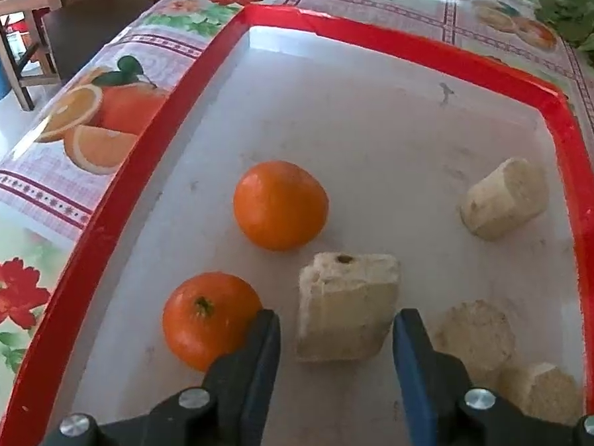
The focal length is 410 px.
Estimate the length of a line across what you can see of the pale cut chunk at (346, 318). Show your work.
True size ≈ 3.4 cm
Endpoints: (345, 360), (350, 255)
Size in the image = √((350 − 345)² + (360 − 255)²) = 105 px
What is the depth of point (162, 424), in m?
0.07
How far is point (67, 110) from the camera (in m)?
0.18
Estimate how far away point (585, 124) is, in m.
0.25
